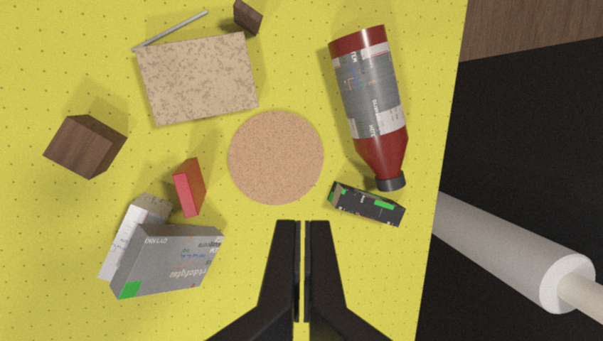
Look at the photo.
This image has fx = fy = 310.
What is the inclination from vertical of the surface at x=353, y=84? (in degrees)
approx. 42 deg
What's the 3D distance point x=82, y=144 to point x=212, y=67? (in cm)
approx. 12.2 centimetres
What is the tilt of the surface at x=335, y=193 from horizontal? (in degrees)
approx. 90 deg
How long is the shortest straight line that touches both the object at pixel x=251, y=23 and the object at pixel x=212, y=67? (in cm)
approx. 0.8 centimetres
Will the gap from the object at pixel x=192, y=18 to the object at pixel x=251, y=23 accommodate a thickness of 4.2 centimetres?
no
